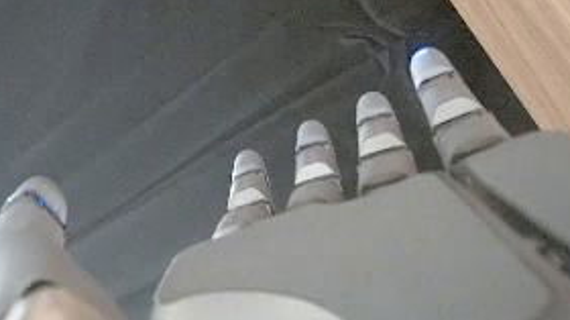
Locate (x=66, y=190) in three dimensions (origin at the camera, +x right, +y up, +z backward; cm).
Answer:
(-29.5, -3.8, -57.2)

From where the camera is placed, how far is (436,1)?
476mm

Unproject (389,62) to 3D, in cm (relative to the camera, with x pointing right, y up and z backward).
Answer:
(10.4, 9.4, -47.9)

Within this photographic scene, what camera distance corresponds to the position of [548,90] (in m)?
0.393

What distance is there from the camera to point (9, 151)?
0.613m

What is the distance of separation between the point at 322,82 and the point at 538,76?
19.1 cm

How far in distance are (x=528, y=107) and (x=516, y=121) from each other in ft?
0.052

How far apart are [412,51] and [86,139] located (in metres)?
0.414

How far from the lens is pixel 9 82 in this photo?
63.5cm

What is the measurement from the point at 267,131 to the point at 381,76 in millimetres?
130

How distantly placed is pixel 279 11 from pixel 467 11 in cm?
19.3

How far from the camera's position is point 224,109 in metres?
0.524

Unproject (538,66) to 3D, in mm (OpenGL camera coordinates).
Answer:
(193, 70, -385)

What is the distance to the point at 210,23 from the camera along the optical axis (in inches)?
21.48

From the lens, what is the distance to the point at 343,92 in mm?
488

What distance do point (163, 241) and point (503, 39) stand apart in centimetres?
38.9

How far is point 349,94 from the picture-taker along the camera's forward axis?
0.486 metres

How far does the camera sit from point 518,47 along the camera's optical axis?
1.301 ft
